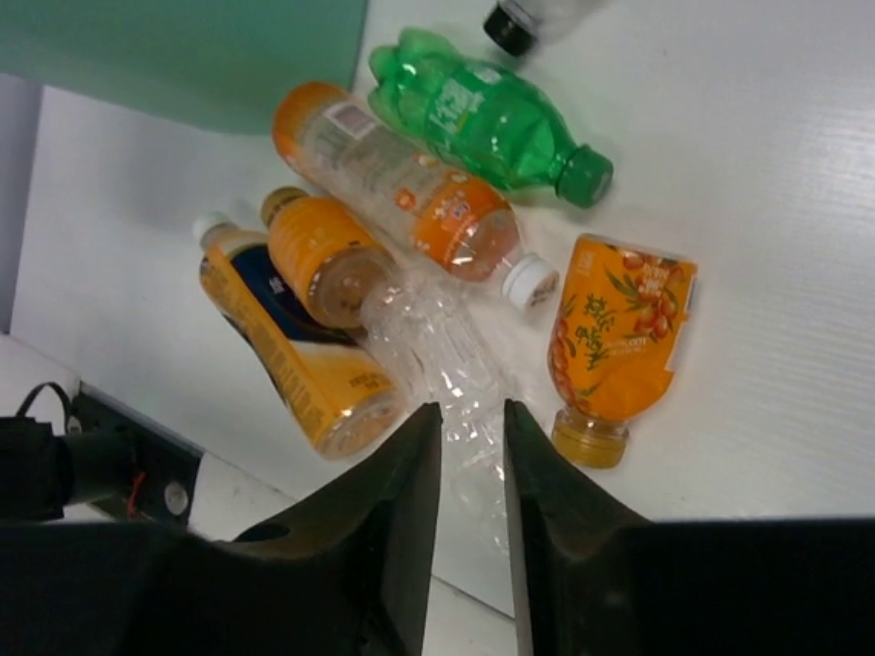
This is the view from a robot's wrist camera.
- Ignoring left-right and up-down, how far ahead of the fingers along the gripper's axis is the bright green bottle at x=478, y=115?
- 21.7 centimeters
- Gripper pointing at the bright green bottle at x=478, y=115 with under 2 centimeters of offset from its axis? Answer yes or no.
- no
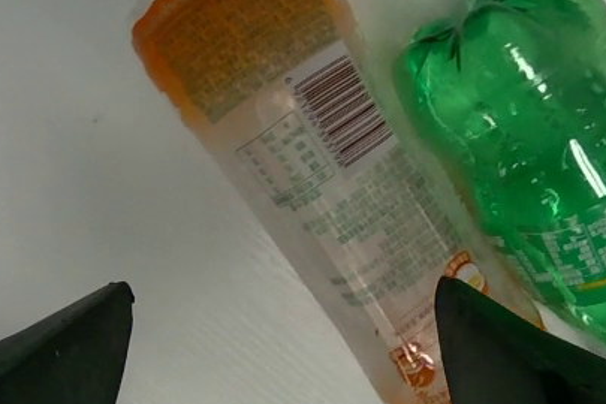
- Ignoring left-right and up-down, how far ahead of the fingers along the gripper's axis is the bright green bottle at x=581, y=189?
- 2.4 centimeters
